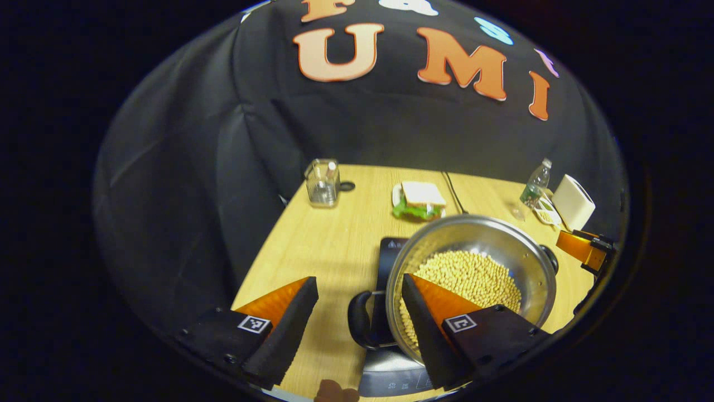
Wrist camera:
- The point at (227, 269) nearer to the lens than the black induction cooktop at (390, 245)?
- no
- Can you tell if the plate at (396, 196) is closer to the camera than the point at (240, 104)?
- yes
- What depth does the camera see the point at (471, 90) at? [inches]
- roughly 15.1 in
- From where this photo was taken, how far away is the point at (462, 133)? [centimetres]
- roughly 51.6 cm
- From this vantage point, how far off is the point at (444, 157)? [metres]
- roughly 0.604 m
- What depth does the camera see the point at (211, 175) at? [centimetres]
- roughly 50.3 cm
